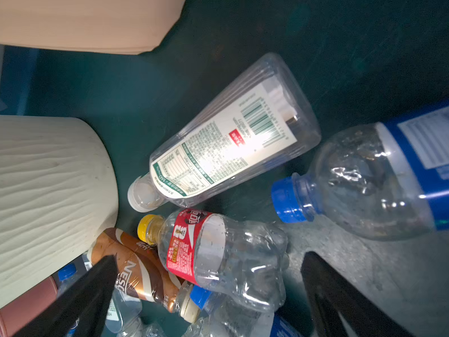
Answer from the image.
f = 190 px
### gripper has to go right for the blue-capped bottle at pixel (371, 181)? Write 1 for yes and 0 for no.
1

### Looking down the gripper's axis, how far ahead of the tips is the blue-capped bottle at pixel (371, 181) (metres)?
Around 0.017 metres.

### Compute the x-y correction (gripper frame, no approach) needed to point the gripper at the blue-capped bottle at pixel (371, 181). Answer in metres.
Right 0.085 metres and up 0.034 metres.

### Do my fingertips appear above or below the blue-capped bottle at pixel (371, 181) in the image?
Below.

